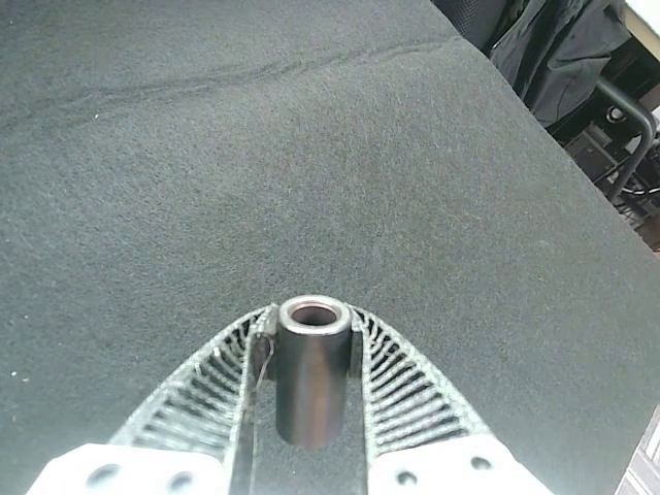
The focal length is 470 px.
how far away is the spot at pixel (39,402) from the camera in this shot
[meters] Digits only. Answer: 0.155
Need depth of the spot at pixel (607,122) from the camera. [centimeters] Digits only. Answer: 106.0
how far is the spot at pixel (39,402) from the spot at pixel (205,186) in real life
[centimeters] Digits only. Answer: 11.2
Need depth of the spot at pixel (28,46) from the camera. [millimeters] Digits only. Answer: 221
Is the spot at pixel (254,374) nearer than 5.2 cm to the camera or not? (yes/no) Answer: no
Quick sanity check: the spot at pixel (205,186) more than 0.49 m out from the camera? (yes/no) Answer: no
